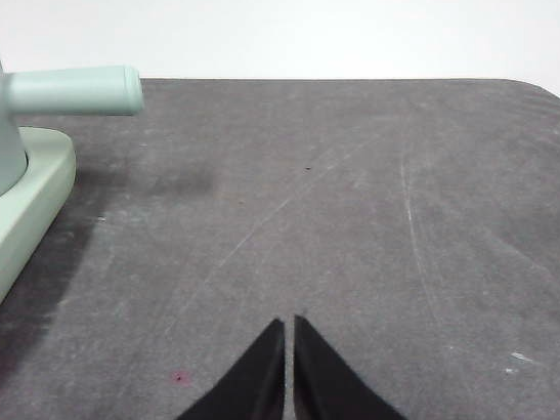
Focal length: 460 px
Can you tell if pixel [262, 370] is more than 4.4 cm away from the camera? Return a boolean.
true
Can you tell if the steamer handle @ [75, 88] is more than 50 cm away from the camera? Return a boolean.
false
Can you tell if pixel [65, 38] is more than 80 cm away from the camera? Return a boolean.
false
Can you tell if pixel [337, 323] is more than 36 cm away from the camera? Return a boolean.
false
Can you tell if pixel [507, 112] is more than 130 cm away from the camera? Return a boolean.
false
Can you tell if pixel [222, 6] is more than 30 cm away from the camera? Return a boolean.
true
